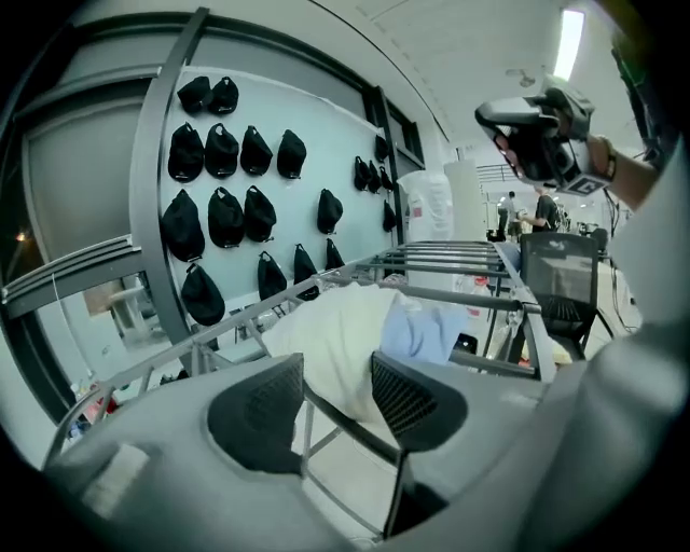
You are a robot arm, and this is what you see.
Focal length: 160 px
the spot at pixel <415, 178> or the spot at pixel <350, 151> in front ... the spot at pixel <415, 178>
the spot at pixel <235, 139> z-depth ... 52.4 cm
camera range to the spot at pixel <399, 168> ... 137.0 cm
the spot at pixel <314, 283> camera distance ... 43.2 cm
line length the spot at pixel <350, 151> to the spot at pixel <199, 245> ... 116.1 cm
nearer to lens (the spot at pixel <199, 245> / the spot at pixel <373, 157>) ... the spot at pixel <199, 245>
